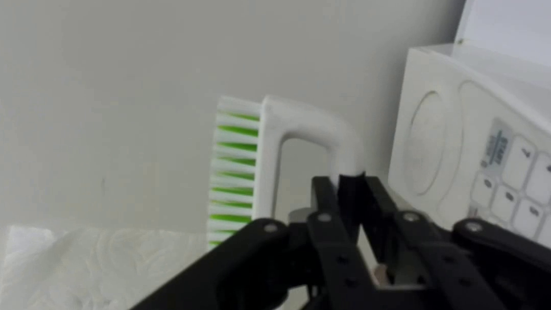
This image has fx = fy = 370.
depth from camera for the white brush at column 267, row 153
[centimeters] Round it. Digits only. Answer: 17
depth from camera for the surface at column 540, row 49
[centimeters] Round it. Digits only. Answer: 18
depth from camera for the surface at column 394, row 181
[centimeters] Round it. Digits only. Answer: 24
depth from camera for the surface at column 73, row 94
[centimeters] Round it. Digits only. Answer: 18
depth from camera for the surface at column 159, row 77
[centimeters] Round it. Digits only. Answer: 19
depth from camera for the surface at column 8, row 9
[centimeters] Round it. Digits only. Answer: 15
